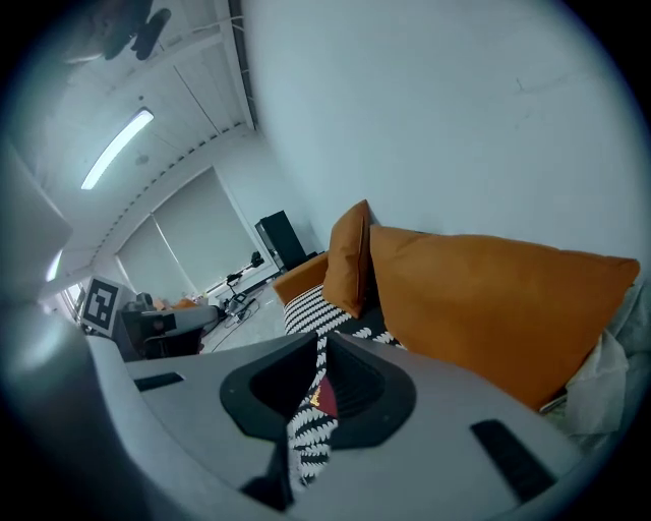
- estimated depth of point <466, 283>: 0.19 metres
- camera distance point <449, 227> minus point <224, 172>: -1.96 metres
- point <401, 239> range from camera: 0.35 metres
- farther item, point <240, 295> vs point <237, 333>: point <240, 295>
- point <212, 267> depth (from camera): 2.76 metres
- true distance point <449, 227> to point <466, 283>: 0.26 metres
